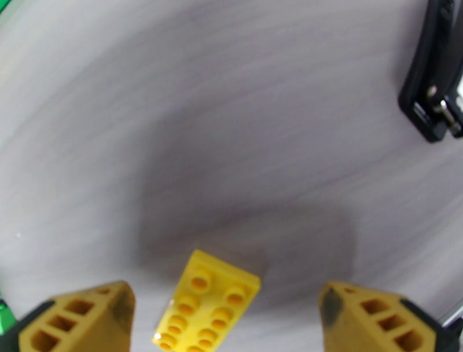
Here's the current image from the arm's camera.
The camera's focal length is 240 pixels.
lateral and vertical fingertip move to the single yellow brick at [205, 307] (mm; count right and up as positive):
-13, -8
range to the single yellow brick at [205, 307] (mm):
93
